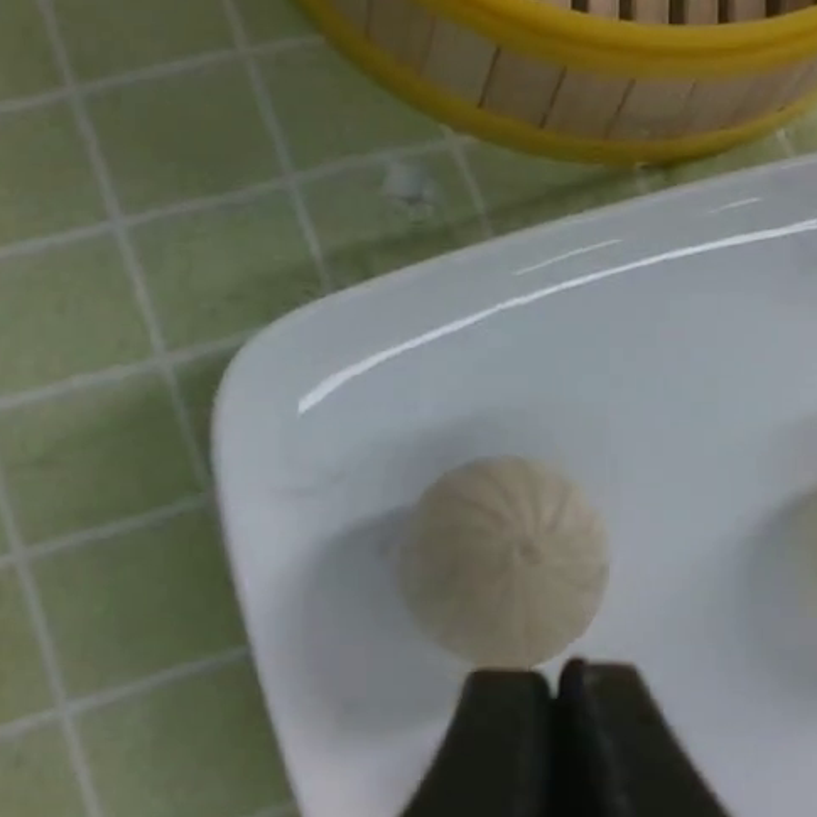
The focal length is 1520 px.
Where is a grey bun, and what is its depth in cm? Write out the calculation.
Location: (503, 561)
Edge pixels: (427, 486), (578, 637)
Size in pixels = √((578 − 427)² + (637 − 486)²) = 214 px
Real size ≈ 5.2 cm
Distance = focal length × real size / size in pixels = 1520 × 5.2 / 214 = 36.9 cm
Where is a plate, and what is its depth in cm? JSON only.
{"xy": [677, 275], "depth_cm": 42.8}
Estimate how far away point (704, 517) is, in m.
0.41
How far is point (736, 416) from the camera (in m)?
0.42
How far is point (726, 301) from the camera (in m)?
0.43
